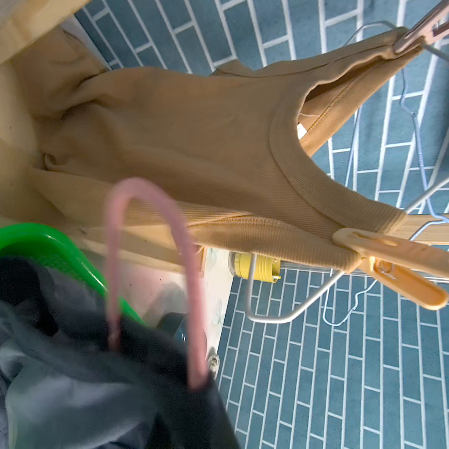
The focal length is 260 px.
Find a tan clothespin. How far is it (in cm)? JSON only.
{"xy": [424, 30], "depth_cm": 24.0}
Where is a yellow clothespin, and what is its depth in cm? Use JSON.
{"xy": [393, 255], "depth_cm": 12.8}
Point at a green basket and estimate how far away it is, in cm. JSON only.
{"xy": [35, 241], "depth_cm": 28.5}
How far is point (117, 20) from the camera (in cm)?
39.0
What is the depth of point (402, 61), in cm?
25.0
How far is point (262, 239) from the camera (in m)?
0.17
